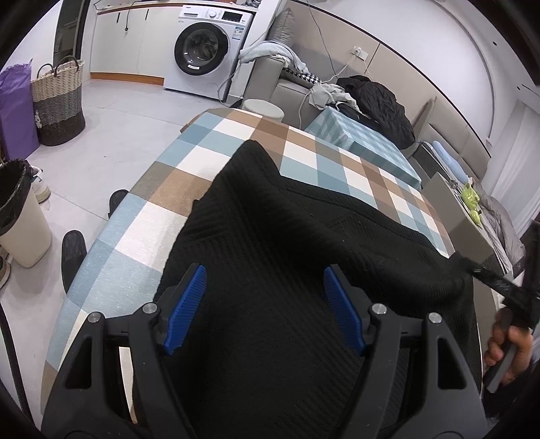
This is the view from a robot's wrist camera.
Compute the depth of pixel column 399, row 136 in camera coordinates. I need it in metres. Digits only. 1.45
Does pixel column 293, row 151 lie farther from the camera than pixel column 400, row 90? no
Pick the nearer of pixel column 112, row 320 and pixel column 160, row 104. pixel column 112, row 320
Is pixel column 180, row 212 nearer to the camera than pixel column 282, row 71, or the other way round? pixel column 180, row 212
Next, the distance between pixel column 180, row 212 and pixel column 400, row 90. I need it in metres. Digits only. 3.13
